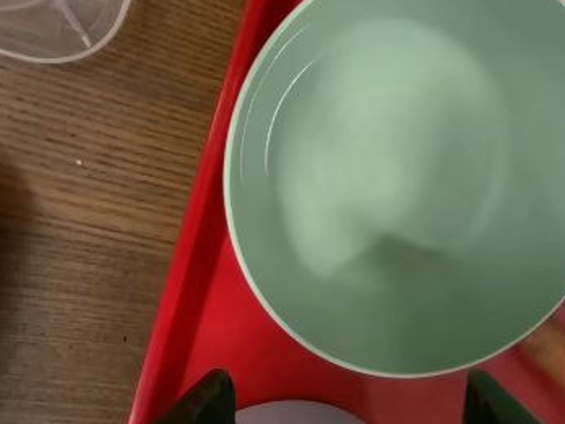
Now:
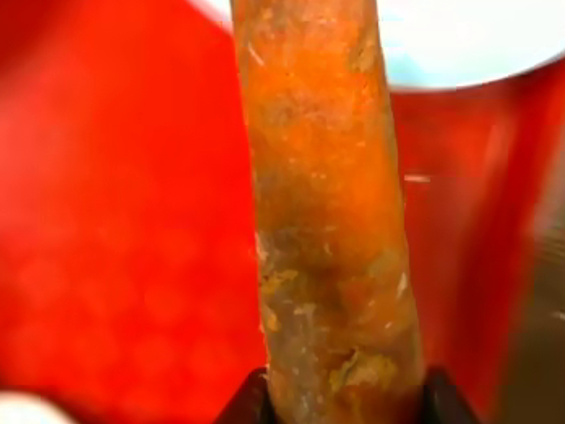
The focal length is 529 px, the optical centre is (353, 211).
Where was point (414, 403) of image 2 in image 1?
on the gripper
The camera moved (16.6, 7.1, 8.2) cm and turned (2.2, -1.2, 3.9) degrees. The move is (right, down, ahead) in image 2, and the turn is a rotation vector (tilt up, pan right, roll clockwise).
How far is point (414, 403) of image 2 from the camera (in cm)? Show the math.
Match in image 1: it moves with the camera, so can't triangulate
Depth by eye ≈ 7.8 cm
